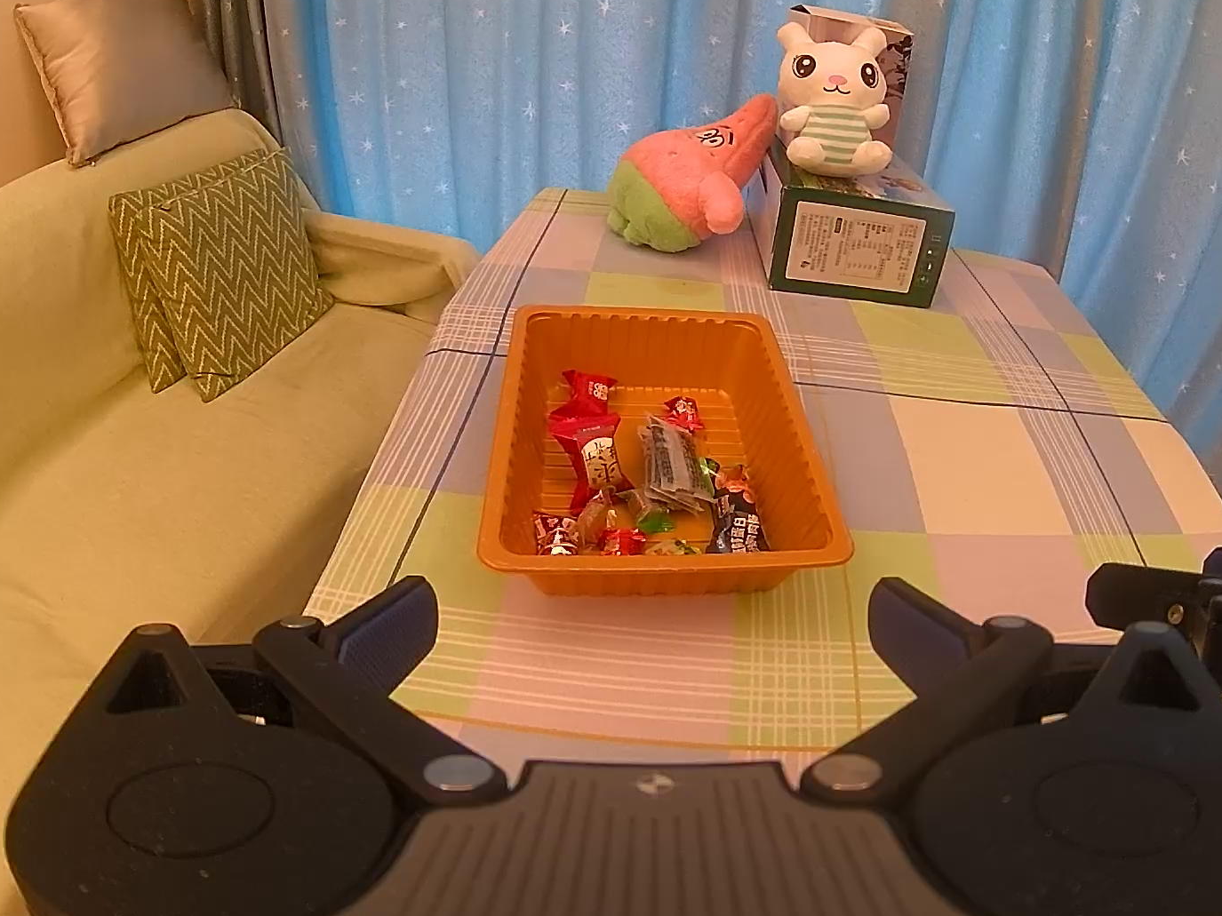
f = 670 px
The estimated width of the orange tray is 211 millimeters.
The photo places the orange tray at a depth of 567 millimeters.
The camera is separated from the white bunny plush by 632 millimeters.
